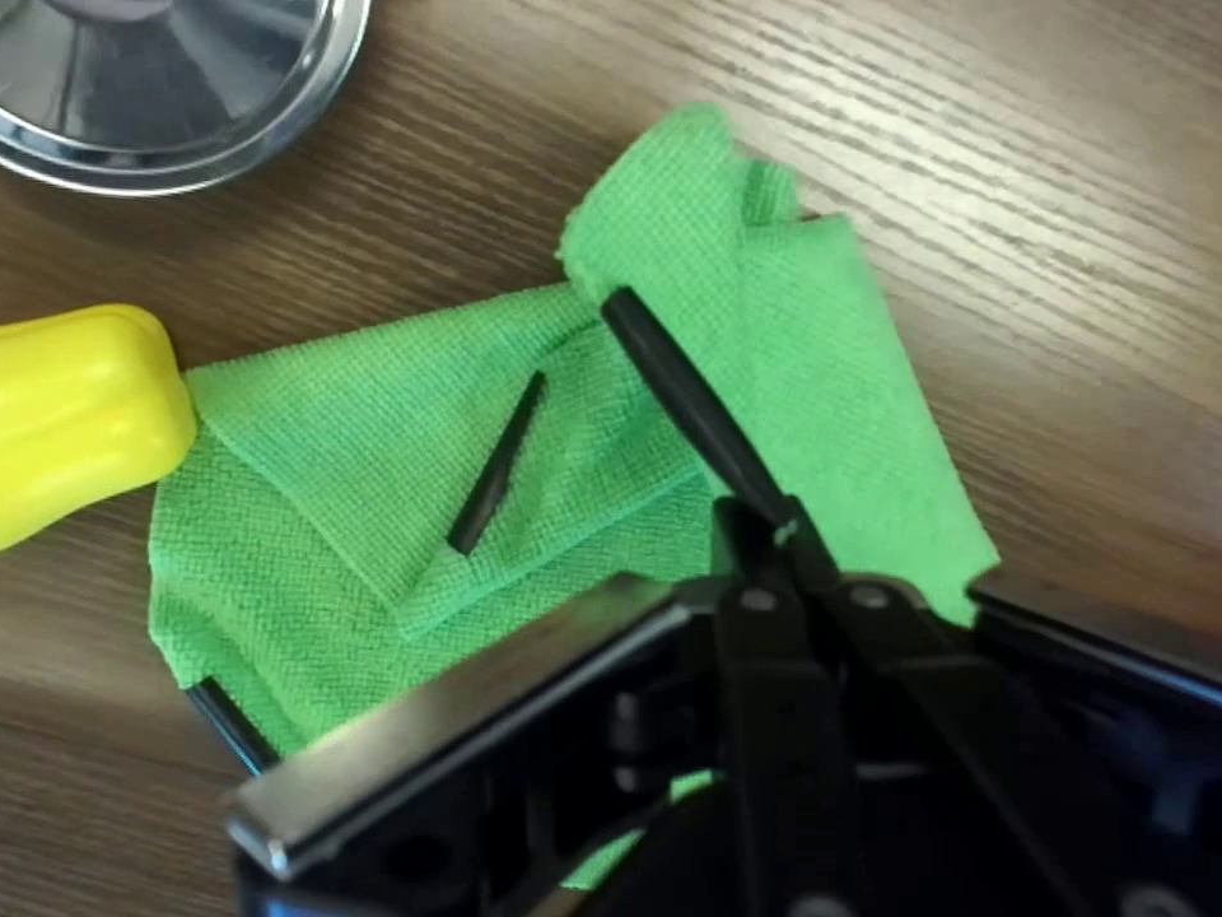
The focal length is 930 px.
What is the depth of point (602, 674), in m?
0.109
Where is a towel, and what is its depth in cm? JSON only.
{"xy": [321, 603], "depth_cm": 23.2}
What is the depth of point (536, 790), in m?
0.103
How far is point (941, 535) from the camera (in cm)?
24.1
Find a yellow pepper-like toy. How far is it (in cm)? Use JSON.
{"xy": [21, 418], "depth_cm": 19.3}
